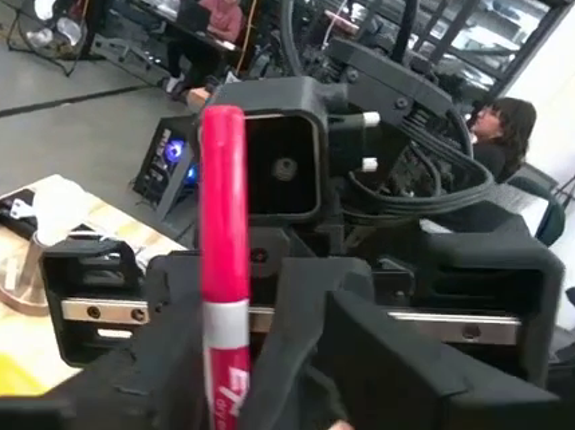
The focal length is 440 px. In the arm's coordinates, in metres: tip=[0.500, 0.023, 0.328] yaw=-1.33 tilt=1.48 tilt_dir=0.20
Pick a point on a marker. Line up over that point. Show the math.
Marker: at (223, 220)
Spot straight below the gripper: (248, 349)
Offset right in the picture ≈ -0.020 m
Offset up in the picture ≈ 0.002 m
Picture right, in the arm's axes = (cos(yaw), sin(yaw)) = (cos(-1.33), sin(-1.33)) = (0.238, -0.971)
Picture up, in the arm's axes = (-sin(yaw), cos(yaw)) = (0.971, 0.238)
Move = offset right * picture right + offset up * picture up = -0.020 * (0.238, -0.971) + 0.002 * (0.971, 0.238) = (-0.003, 0.020) m
New position = tip + move = (0.500, 0.023) + (-0.003, 0.020) = (0.497, 0.043) m
Length of the move = sqrt((-0.003)^2 + 0.020^2) = 0.02022 m
Lined up to begin with (within 0.02 m)? 0.02022 >= 0.02, so no
